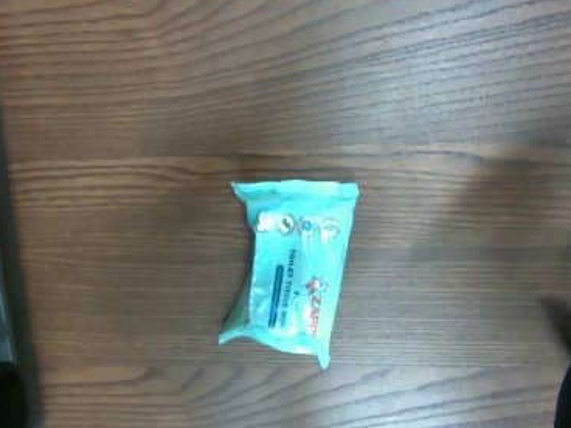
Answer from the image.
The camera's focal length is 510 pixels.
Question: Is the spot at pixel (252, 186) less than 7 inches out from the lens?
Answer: no

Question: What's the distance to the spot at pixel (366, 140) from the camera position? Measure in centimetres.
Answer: about 34.4 centimetres

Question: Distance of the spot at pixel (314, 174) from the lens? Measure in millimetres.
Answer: about 351 millimetres

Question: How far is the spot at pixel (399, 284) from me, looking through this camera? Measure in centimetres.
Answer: about 36.1 centimetres

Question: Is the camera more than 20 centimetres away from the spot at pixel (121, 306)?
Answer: yes

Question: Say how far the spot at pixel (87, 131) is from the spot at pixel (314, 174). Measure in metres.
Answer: about 0.164 metres

